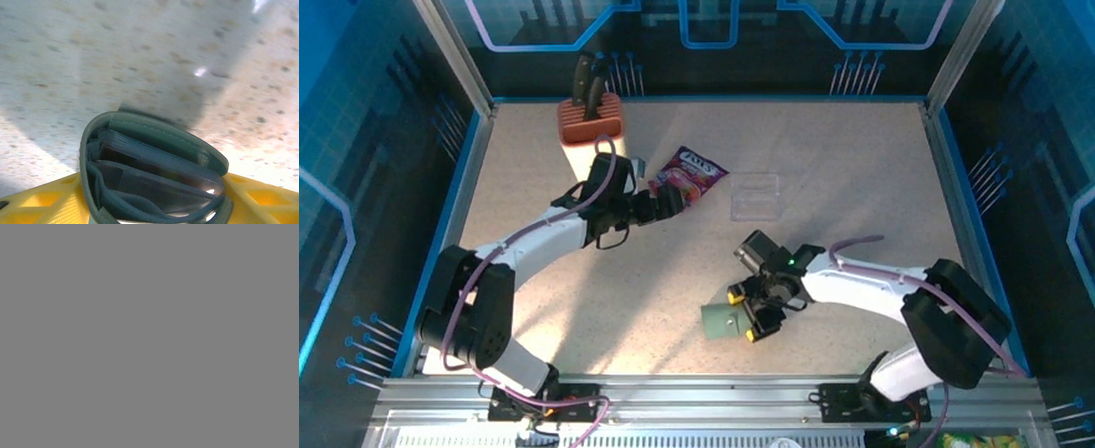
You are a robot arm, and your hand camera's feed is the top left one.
What's the camera depth reading for point (12, 177)? Answer in a sentence.
From the viewpoint of this photo, point (12, 177) is 17.7 centimeters away.
How far from the camera would you say point (126, 159) is? Answer in a sentence.
The camera sees point (126, 159) at a depth of 7.7 centimeters.
The card holder at (154, 135) — depth? Answer in a sentence.
From where the picture was taken, the card holder at (154, 135) is about 8.3 centimeters away.
I need the actual distance from point (12, 177) to point (124, 107), not the on-screen one. Answer in a sentence.
The distance separating point (12, 177) and point (124, 107) is roughly 16.8 centimeters.
